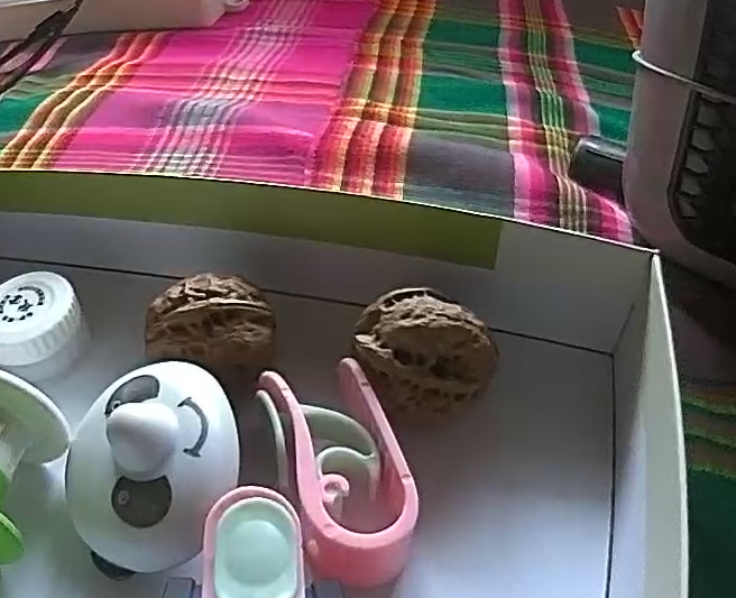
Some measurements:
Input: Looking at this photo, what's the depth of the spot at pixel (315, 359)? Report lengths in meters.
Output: Somewhere near 0.165 m.
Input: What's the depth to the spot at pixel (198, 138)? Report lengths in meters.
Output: Maybe 0.244 m.
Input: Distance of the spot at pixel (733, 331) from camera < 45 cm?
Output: yes
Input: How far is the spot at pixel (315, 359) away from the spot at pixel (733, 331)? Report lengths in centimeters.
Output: Close to 12.3 cm.
